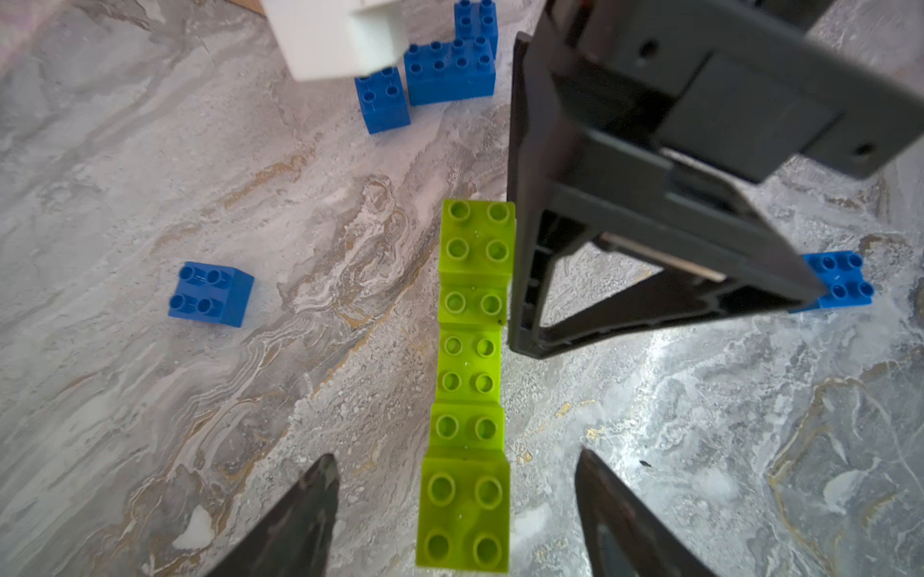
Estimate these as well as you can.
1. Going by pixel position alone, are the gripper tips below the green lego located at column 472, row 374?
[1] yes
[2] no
1
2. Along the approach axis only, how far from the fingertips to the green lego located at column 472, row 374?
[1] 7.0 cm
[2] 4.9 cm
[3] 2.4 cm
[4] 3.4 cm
2
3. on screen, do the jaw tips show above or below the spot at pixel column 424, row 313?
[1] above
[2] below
2
